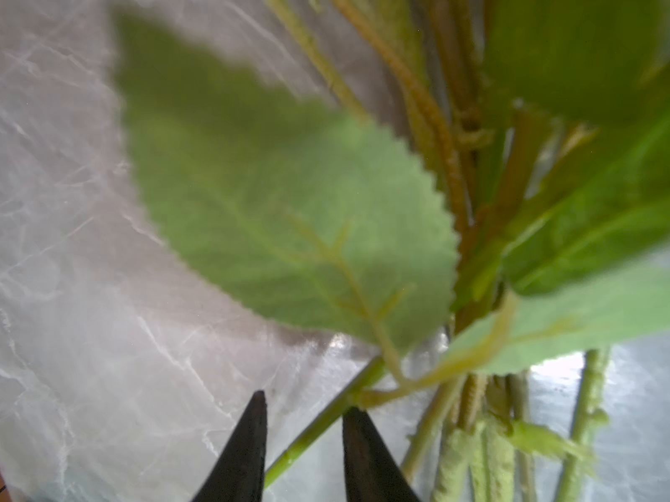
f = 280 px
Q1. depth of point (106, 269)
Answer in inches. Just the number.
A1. 4.5

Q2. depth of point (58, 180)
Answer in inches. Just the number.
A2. 4.1

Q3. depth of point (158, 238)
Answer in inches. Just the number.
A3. 4.2

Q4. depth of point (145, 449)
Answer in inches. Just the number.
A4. 5.6

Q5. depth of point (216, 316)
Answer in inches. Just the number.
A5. 4.5

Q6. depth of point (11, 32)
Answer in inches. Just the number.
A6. 3.5

